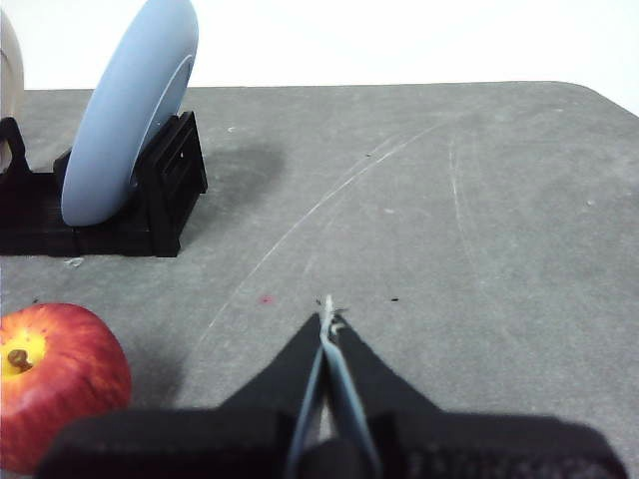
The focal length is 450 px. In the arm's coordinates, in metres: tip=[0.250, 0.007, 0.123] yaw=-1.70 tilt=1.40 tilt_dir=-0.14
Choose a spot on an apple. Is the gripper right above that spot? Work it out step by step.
Apple: pixel (55, 379)
Spot straight below the gripper: below the picture
Gap right in the picture ≈ -0.112 m
Gap up in the picture ≈ 0.029 m
Picture right, in the arm's axes = (cos(yaw), sin(yaw)) = (cos(-1.70), sin(-1.70)) = (-0.129, -0.992)
Picture up, in the arm's axes = (-sin(yaw), cos(yaw)) = (0.992, -0.129)
Move = gap right × picture right + gap up × picture up = -0.112 × (-0.129, -0.992) + 0.029 × (0.992, -0.129) = (0.043, 0.107) m
Target = tip + move = (0.250, 0.007) + (0.043, 0.107) = (0.293, 0.114) m
Distance to move = √(0.043² + 0.107²) = 0.115 m
Lined up (within 0.02 m)? 0.115 ≥ 0.02, so no
